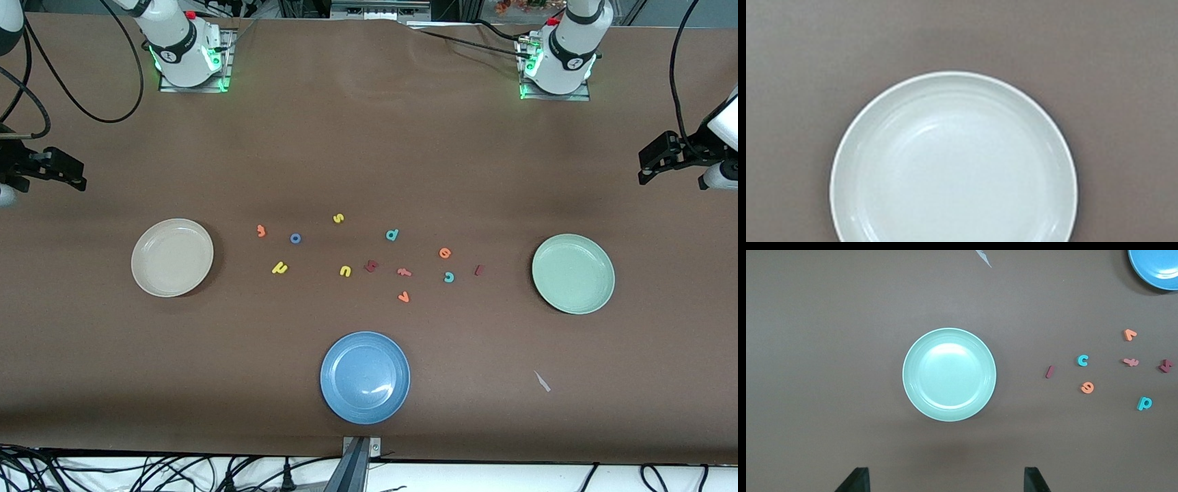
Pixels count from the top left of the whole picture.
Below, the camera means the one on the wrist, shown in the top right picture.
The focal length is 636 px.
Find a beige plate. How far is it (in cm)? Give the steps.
Location: (951, 191)
Opposite edges: (830, 192), (1079, 192)
Size in the image = 1079 − 830 = 249 px
Real size ≈ 20.0 cm
Depth = focal length × real size ÷ size in the image = 636 × 20.0 ÷ 249 = 51.1 cm
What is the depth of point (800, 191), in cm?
53.7
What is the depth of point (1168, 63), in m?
0.51
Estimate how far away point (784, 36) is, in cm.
51.5
